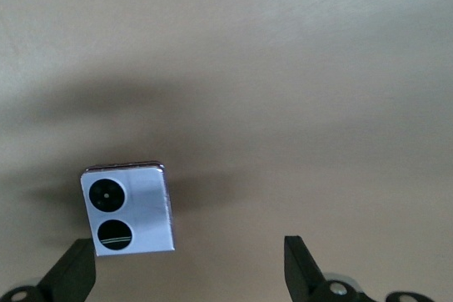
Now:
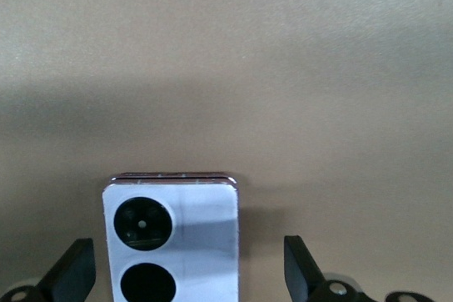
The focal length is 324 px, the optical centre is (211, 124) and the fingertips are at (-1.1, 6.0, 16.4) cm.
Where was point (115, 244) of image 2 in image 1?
[91, 209]
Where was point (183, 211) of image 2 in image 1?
[130, 186]
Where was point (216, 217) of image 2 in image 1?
[151, 188]
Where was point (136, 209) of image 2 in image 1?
[102, 186]
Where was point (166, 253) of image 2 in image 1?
[123, 212]
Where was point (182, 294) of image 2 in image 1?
[136, 237]
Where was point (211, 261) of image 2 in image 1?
[151, 216]
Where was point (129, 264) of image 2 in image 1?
[101, 221]
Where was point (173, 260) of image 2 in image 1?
[128, 217]
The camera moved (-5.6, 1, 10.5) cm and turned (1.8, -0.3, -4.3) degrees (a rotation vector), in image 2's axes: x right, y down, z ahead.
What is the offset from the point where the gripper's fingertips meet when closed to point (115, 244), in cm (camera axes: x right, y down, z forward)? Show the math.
Same point in image 1: (91, 209)
Lens distortion: small
With the camera's turn undone = (91, 209) rotated by (-1.8, 0.3, 4.3) degrees = (85, 211)
Disparity in y = 211 - 244 = -33 px
Pixels from centre = 211 - 124 = 87 px
Depth = (focal length * move down - pixels from centre * move ahead) / disparity = (324 * 1 - 87 * 10.5) / (-33) = (324 - 913.5) / (-33) = -589.5 / (-33) = 17.9 cm
Right of the camera = (x - centre x) * depth / focal length = (115 - 211) * 17.9 / 324 = -5.3 cm
Down from the camera = (y - centre y) * depth / focal length = (244 - 124) * 17.9 / 324 = 6.6 cm
Offset = (right, down, depth) - fingertips = (-5.3, 6.6, 17.9) - (-1.1, 6.0, 16.4) = (-4.2, 0.6, 1.5) cm
Between the fingers? maybe
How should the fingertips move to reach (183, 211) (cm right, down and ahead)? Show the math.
Same point in image 1: (130, 186)
Lens distortion: small
With the camera's turn undone = (130, 186) rotated by (-1.8, 0.3, 4.3) degrees = (126, 190)
Disparity in x = 126 - 183 = -57 px
Pixels from centre = 126 - 211 = -85 px
Depth = (focal length * move right - pixels from centre * move ahead) / disparity = (324 * (-5.6) - (-85) * 10.5) / (-57) = (-1814.4 - (-892.5)) / (-57) = -921.9 / (-57) = 16.2 cm
Right of the camera = (x - centre x) * depth / focal length = (183 - 211) * 16.2 / 324 = -1.4 cm
Down from the camera = (y - centre y) * depth / focal length = (211 - 124) * 16.2 / 324 = 4.3 cm
Offset = (right, down, depth) - fingertips = (-1.4, 4.3, 16.2) - (-1.1, 6.0, 16.4) = (-0.3, -1.7, -0.2) cm
Between the fingers? maybe
